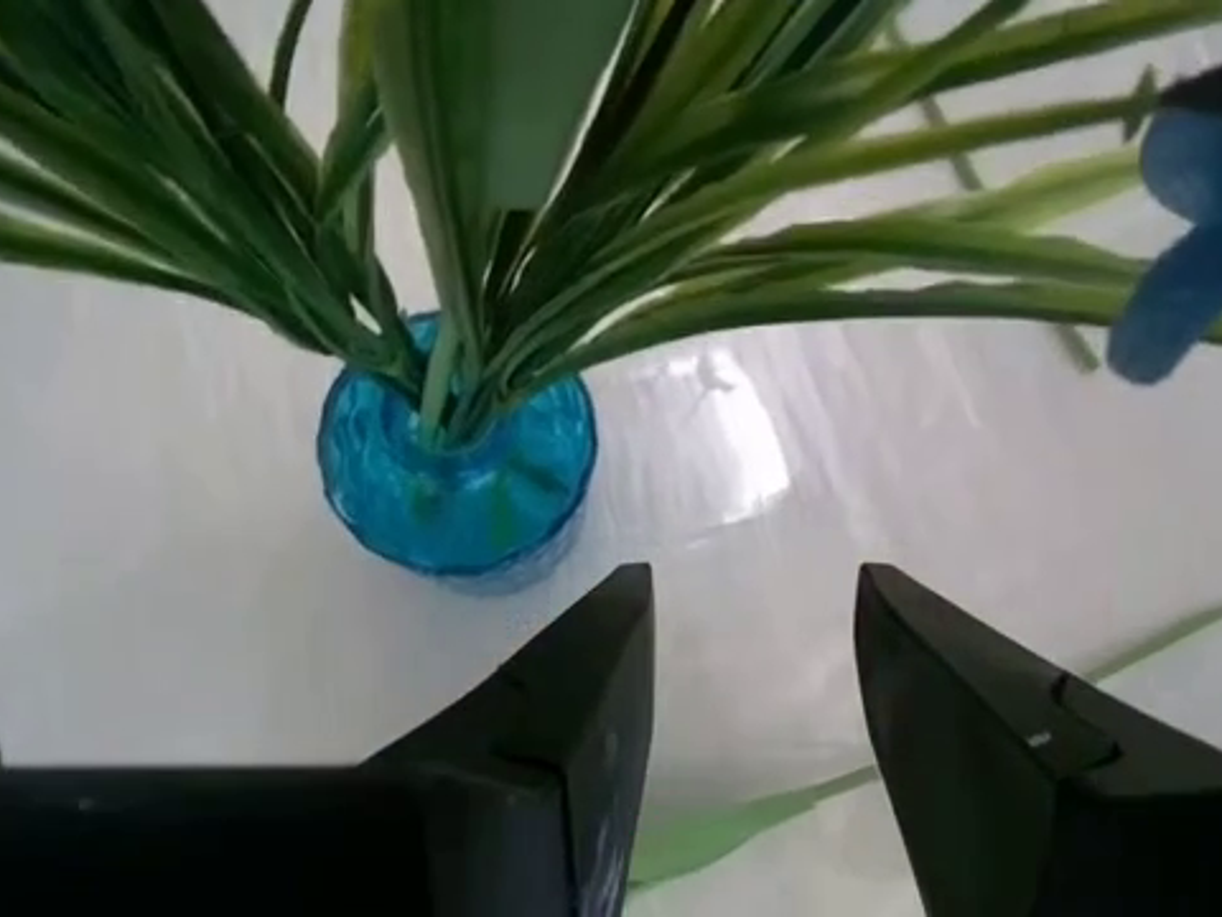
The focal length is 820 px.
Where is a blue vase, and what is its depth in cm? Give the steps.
Location: (459, 472)
Edge pixels: (323, 470), (590, 479)
Apparent span = √((590 - 323)² + (479 - 470)²) = 267 px
Real span ≈ 5.8 cm
Distance from the camera = focal length · real span / apparent span = 820 · 5.8 / 267 = 17.8 cm
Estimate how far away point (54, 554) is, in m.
0.24
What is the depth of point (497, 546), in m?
0.18
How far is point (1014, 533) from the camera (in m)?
0.29
